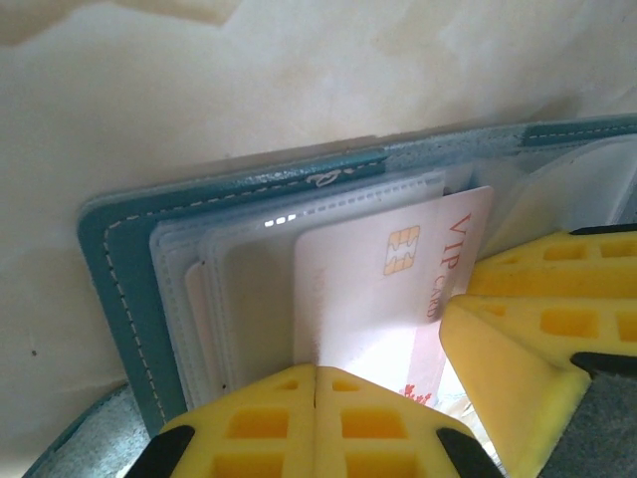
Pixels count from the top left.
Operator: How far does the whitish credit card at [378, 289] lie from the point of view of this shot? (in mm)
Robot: 90mm
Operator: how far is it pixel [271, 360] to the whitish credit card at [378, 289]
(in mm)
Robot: 29mm
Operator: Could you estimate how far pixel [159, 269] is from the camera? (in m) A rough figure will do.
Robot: 0.06m
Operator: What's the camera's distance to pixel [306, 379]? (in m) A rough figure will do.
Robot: 0.08m
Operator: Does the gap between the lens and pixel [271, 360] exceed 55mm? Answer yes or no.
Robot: yes
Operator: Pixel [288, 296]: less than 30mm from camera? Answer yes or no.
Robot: no
